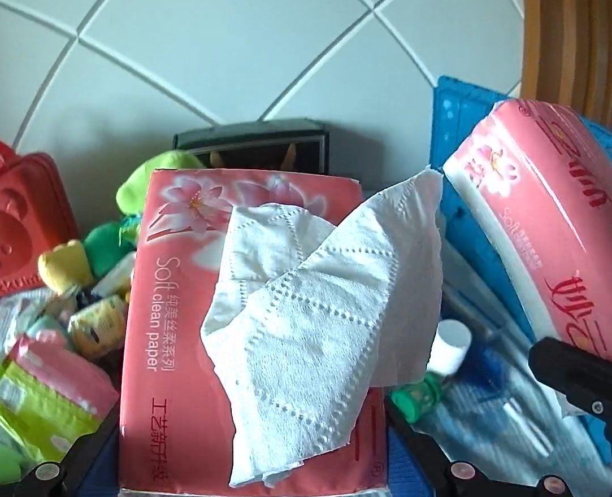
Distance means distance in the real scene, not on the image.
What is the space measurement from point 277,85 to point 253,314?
678 mm

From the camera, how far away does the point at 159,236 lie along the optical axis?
107mm

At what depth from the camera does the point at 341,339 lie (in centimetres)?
7.9

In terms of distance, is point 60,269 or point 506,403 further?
point 60,269

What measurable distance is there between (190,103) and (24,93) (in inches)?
14.11

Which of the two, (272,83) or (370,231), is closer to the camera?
(370,231)

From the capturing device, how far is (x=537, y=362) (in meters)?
0.106

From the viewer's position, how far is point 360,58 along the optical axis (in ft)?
2.209

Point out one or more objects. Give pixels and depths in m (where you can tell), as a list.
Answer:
- opened pink tissue pack [172, 349]: 0.092 m
- white-capped bottle [449, 349]: 0.329 m
- green-and-pink pack [48, 399]: 0.225 m
- white tissue [319, 327]: 0.080 m
- sealed pack [568, 247]
- blue crate [460, 112]: 0.463 m

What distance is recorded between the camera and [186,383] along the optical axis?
0.289ft

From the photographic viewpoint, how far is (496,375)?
35.9 centimetres

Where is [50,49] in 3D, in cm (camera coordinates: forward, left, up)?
(46.1, 46.4, 42.2)

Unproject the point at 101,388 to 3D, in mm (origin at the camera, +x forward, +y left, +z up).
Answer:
(251, 180, -120)

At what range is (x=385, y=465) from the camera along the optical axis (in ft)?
0.291

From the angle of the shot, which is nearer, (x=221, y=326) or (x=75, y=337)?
(x=221, y=326)

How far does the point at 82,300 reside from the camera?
14.59 inches

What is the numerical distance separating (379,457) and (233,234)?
0.268ft

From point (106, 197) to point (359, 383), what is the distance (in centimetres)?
74.6
